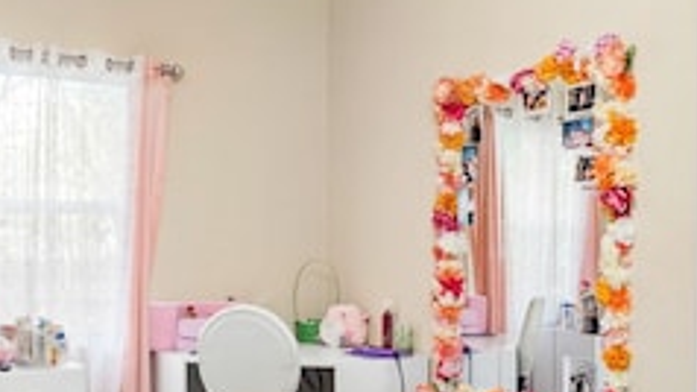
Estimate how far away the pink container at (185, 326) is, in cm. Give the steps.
Endpoints: (148, 305), (231, 305)
True size ≈ 38.1 cm
Size in the image = 231 − 148 = 83 px
Focal length ≈ 960 px
Depth = focal length × true size / size in the image = 960 × 38.1 / 83 = 440.7 cm
